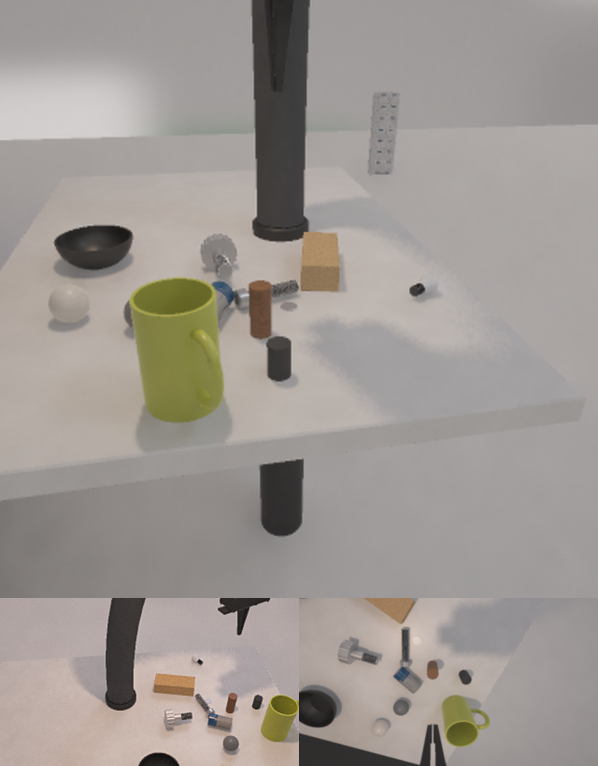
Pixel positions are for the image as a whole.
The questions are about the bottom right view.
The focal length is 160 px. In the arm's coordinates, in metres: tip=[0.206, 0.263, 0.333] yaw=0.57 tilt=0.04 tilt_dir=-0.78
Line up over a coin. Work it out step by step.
Coin: at (416, 640)
Spot straight below the gripper: (431, 655)
Offset right in the picture ≈ -0.032 m
Offset up in the picture ≈ 0.036 m
Picture right, in the arm's axes = (cos(yaw), sin(yaw)) = (cos(0.57), sin(0.57)) = (0.842, 0.540)
Picture up, in the arm's axes = (-sin(yaw), cos(yaw)) = (-0.540, 0.842)
Move = offset right × picture right + offset up × picture up = -0.032 × (0.842, 0.540) + 0.036 × (-0.540, 0.842) = (-0.046, 0.013) m
Target = tip + move = (0.206, 0.263) + (-0.046, 0.013) = (0.160, 0.276) m
Distance to move = √((-0.046)² + 0.013²) = 0.048 m
Lined up to begin with (within 0.02 m)? 0.048 ≥ 0.02, so no
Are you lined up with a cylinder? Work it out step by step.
Cylinder: at (432, 670)
Spot straight below the gripper: (431, 655)
Offset right in the picture ≈ 0.002 m
Offset up in the picture ≈ -0.015 m
Picture right, in the arm's axes = (cos(yaw), sin(yaw)) = (cos(0.57), sin(0.57)) = (0.842, 0.540)
Picture up, in the arm's axes = (-sin(yaw), cos(yaw)) = (-0.540, 0.842)
Move = offset right × picture right + offset up × picture up = 0.002 × (0.842, 0.540) + (-0.015) × (-0.540, 0.842) = (0.010, -0.012) m
Target = tip + move = (0.206, 0.263) + (0.010, -0.012) = (0.216, 0.251) m
Distance to move = √(0.010² + (-0.012)²) = 0.016 m
Lined up (within 0.02 m)? 0.016 < 0.02, so yes
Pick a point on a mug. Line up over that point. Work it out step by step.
Mug: at (461, 730)
Spot straight below the gripper: (431, 655)
Offset right in the picture ≈ 0.071 m
Offset up in the picture ≈ -0.168 m
Picture right, in the arm's axes = (cos(yaw), sin(yaw)) = (cos(0.57), sin(0.57)) = (0.842, 0.540)
Picture up, in the arm's axes = (-sin(yaw), cos(yaw)) = (-0.540, 0.842)
Move = offset right × picture right + offset up × picture up = 0.071 × (0.842, 0.540) + (-0.168) × (-0.540, 0.842) = (0.151, -0.103) m
Target = tip + move = (0.206, 0.263) + (0.151, -0.103) = (0.357, 0.160) m
Distance to move = √(0.151² + (-0.103)²) = 0.183 m
Lined up to begin with (within 0.02 m)? 0.183 ≥ 0.02, so no
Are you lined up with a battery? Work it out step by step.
Battery: at (407, 680)
Spot straight below the gripper: (431, 655)
Offset right in the picture ≈ -0.053 m
Offset up in the picture ≈ -0.048 m
Picture right, in the arm's axes = (cos(yaw), sin(yaw)) = (cos(0.57), sin(0.57)) = (0.842, 0.540)
Picture up, in the arm's axes = (-sin(yaw), cos(yaw)) = (-0.540, 0.842)
Move = offset right × picture right + offset up × picture up = -0.053 × (0.842, 0.540) + (-0.048) × (-0.540, 0.842) = (-0.019, -0.069) m
Target = tip + move = (0.206, 0.263) + (-0.019, -0.069) = (0.187, 0.194) m
Distance to move = √((-0.019)² + (-0.069)²) = 0.072 m
Lined up (within 0.02 m)? 0.072 ≥ 0.02, so no
